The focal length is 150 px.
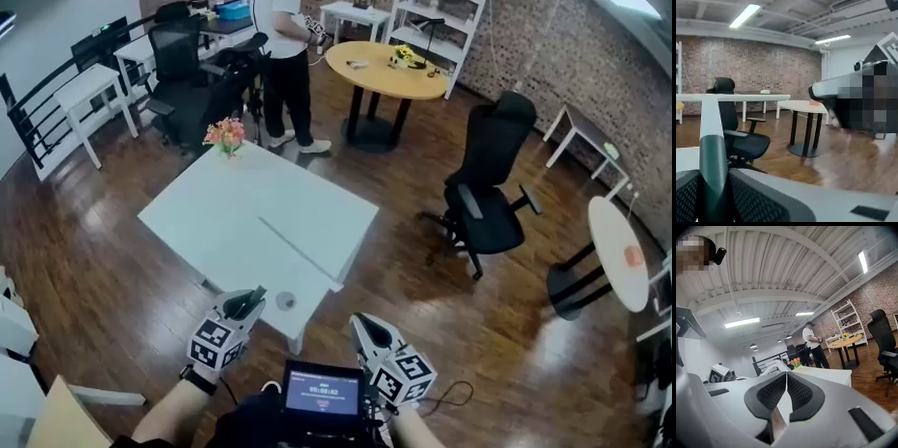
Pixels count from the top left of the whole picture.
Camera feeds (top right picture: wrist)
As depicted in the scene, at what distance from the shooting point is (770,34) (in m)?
4.769

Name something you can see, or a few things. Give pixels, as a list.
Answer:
- squeegee (712,168)

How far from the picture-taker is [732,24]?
319.7cm

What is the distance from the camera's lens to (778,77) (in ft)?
17.584

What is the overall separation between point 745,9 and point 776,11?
3.874 ft

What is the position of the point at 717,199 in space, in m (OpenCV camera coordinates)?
(-0.043, 0.065, 0.089)

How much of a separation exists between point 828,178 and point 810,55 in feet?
17.958

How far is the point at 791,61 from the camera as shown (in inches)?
223.91

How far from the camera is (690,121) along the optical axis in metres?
3.168

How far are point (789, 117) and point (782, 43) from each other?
2.652 m

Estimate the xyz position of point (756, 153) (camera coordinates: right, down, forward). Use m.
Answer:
(-0.272, 0.411, 1.408)

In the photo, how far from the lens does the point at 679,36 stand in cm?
289.0

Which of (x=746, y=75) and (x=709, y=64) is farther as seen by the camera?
(x=746, y=75)

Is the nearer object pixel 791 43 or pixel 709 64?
pixel 709 64

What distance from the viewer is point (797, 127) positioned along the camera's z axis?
12.709 feet

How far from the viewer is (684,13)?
275.6cm

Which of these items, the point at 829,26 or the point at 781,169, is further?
the point at 829,26

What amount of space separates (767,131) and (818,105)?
1348 millimetres
